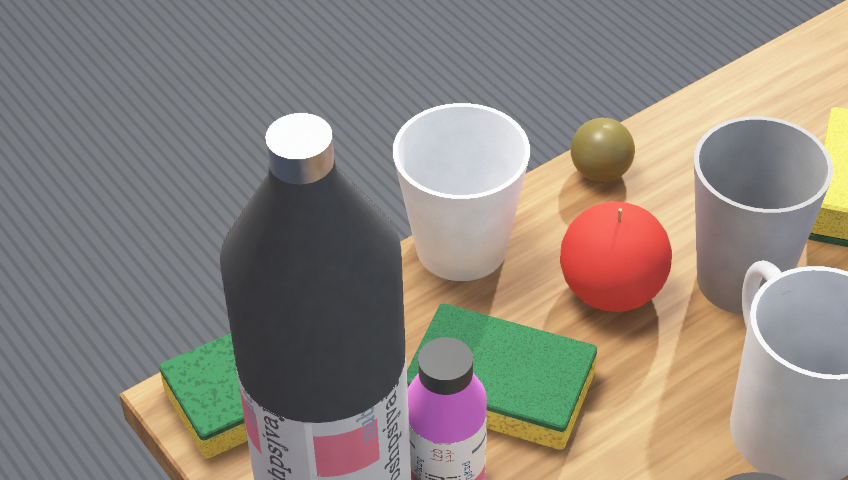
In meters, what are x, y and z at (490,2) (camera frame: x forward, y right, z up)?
(2.450, 0.096, 0.344)

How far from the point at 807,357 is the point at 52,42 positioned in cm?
160.9

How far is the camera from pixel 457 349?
92.6 centimetres

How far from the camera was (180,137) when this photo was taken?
89.33 inches

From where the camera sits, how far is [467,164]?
44.29 inches

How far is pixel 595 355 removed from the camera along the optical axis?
41.04 inches

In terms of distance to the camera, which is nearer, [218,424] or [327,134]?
[327,134]

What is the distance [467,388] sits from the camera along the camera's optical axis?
3.044ft

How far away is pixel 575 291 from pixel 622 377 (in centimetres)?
6.3

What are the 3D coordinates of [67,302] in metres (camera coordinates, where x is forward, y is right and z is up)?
(2.072, -0.437, -0.077)

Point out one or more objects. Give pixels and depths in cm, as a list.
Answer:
- mug (783, 396): 95.0 cm
- cup (461, 166): 112.6 cm

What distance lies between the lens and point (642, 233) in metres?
1.055

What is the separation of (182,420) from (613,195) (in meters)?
0.338

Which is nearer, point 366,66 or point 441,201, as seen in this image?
point 441,201

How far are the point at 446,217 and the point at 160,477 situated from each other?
3.062ft

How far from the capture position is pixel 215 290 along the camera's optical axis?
2.081 meters

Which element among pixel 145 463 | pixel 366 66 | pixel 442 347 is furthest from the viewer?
pixel 366 66

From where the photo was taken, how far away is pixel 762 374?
0.954 m
